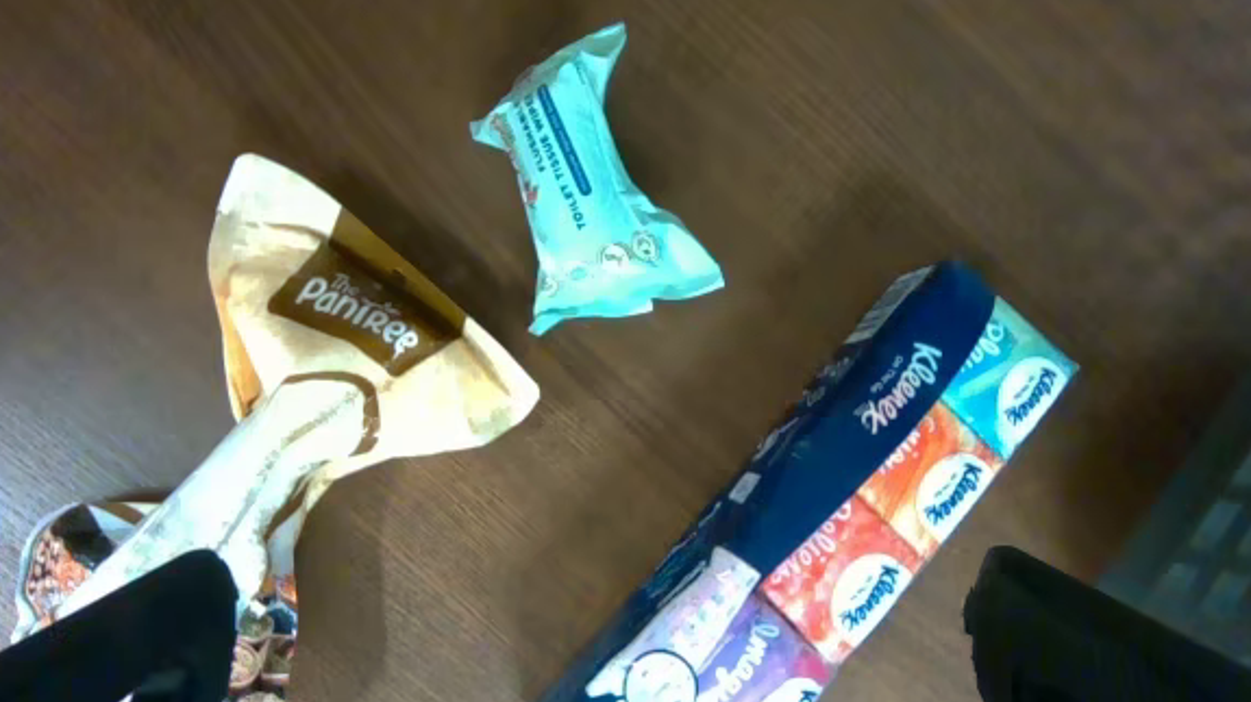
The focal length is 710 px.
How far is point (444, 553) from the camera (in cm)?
30.8
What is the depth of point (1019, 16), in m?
0.376
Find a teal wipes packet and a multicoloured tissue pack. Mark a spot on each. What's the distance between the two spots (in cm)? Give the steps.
Teal wipes packet: pixel (592, 177), depth ≈ 28.2 cm
Multicoloured tissue pack: pixel (847, 535), depth ≈ 27.4 cm
Difference across the image ≈ 17.3 cm
Depth difference = 28.2 - 27.4 = 0.8 cm
Straight-line distance = sqrt(difference across the image^2 + depth difference^2) = sqrt(17.3^2 + 0.8^2) = 17.3 cm
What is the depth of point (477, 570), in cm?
31.0
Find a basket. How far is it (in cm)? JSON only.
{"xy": [1239, 535], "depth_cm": 32.9}
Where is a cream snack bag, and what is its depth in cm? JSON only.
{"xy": [336, 361], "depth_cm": 26.5}
